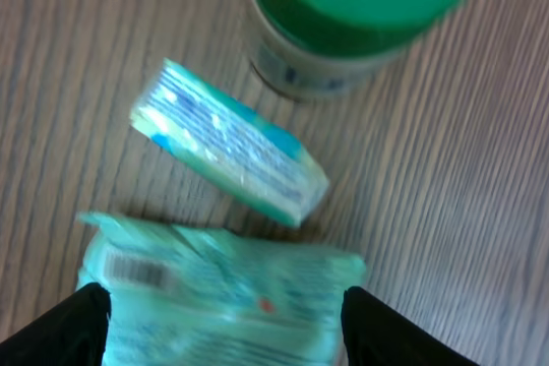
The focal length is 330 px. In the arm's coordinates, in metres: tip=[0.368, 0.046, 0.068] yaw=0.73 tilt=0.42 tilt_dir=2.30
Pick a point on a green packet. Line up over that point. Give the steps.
Green packet: pixel (228, 299)
Going straight down, the gripper lands at: (233, 256)
Offset right in the image ≈ -0.003 m
Offset up in the image ≈ -0.019 m
Image right, in the arm's axes = (cos(yaw), sin(yaw)) = (cos(0.73), sin(0.73)) = (0.745, 0.667)
Image up, in the arm's axes = (-sin(yaw), cos(yaw)) = (-0.667, 0.745)
Move = offset right × image right + offset up × image up = -0.003 × (0.745, 0.667) + (-0.019) × (-0.667, 0.745) = (0.010, -0.016) m
New position = tip + move = (0.368, 0.046) + (0.010, -0.016) = (0.378, 0.030) m
Length of the move = √(0.010² + (-0.016)²) = 0.019 m
Lined up before the move (within 0.02 m)? 0.019 < 0.02, so yes
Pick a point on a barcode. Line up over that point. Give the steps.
Barcode: pixel (139, 270)
Going straight down, the gripper lands at: (233, 256)
Offset right in the image ≈ -0.043 m
Offset up in the image ≈ -0.006 m
Image right, in the arm's axes = (cos(yaw), sin(yaw)) = (cos(0.73), sin(0.73)) = (0.745, 0.667)
Image up, in the arm's axes = (-sin(yaw), cos(yaw)) = (-0.667, 0.745)
Move = offset right × image right + offset up × image up = -0.043 × (0.745, 0.667) + (-0.006) × (-0.667, 0.745) = (-0.028, -0.033) m
New position = tip + move = (0.368, 0.046) + (-0.028, -0.033) = (0.340, 0.013) m
Length of the move = √((-0.028)² + (-0.033)²) = 0.043 m
Lined up before the move (within 0.02 m)? 0.043 ≥ 0.02, so no
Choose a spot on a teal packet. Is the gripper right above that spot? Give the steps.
Teal packet: pixel (252, 159)
Going straight down, the gripper lands at: (233, 256)
Offset right in the image ≈ 0.007 m
Offset up in the image ≈ 0.044 m
Image right, in the arm's axes = (cos(yaw), sin(yaw)) = (cos(0.73), sin(0.73)) = (0.745, 0.667)
Image up, in the arm's axes = (-sin(yaw), cos(yaw)) = (-0.667, 0.745)
Move = offset right × image right + offset up × image up = 0.007 × (0.745, 0.667) + 0.044 × (-0.667, 0.745) = (-0.024, 0.037) m
New position = tip + move = (0.368, 0.046) + (-0.024, 0.037) = (0.344, 0.083) m
Length of the move = √((-0.024)² + 0.037²) = 0.044 m
Lined up (within 0.02 m)? 0.044 ≥ 0.02, so no
